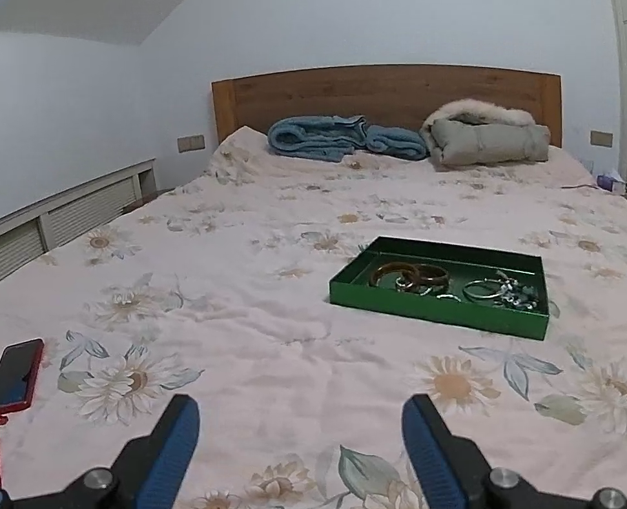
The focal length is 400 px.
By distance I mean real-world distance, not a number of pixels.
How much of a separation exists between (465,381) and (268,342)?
9.39 inches

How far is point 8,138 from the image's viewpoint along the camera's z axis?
44.42 inches

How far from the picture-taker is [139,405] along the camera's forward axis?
37.9cm

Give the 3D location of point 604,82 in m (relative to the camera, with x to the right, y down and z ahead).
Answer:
(1.662, -1.037, 1.671)

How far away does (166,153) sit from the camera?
223.0 centimetres

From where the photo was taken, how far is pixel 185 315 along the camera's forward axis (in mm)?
561

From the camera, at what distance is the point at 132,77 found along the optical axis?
6.345 ft

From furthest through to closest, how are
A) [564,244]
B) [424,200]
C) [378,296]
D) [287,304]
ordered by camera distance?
[424,200] > [564,244] > [287,304] > [378,296]

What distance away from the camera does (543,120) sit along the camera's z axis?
5.816ft

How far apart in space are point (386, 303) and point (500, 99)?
1772 mm

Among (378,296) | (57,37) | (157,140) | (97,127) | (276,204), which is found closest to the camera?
(378,296)

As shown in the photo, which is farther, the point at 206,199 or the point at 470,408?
the point at 206,199

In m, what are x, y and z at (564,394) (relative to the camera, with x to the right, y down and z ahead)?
(0.262, 0.137, 0.332)

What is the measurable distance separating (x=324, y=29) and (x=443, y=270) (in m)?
1.748

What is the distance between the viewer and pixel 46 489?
26.2 centimetres

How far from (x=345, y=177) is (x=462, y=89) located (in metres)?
0.900

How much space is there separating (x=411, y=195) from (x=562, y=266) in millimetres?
598

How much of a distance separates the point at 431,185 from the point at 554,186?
51.7cm

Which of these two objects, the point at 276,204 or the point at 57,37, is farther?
the point at 57,37

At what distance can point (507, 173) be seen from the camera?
1.433 m

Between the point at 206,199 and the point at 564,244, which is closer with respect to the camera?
the point at 564,244

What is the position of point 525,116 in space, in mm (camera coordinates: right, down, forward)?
(950, -643, 1534)

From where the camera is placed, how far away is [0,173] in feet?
3.639
